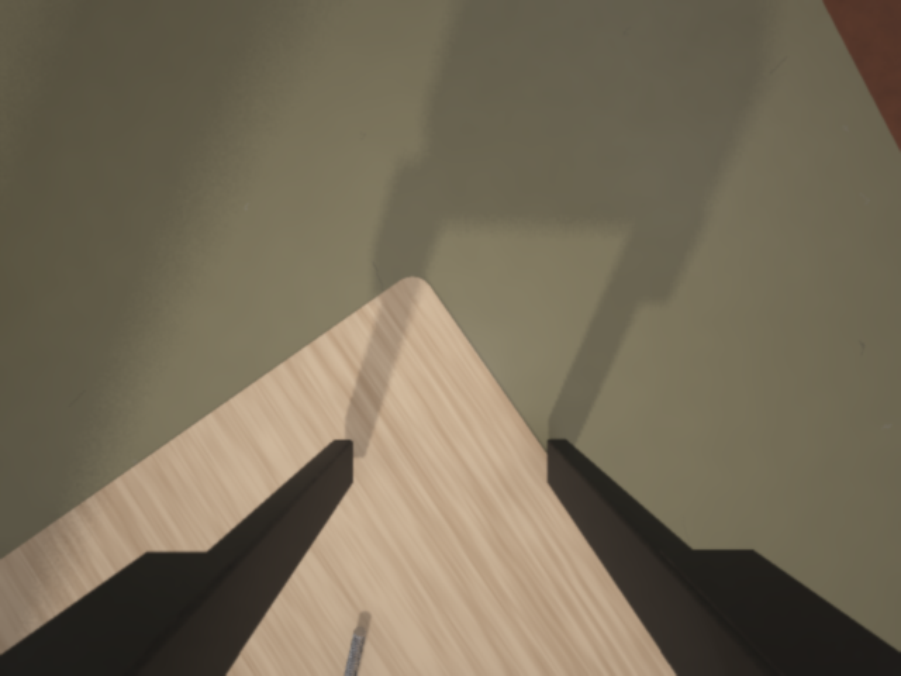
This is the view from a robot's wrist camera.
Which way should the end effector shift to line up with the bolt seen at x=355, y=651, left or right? left
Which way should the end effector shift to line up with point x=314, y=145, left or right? left
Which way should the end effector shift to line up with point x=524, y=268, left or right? right
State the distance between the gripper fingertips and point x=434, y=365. 2 inches
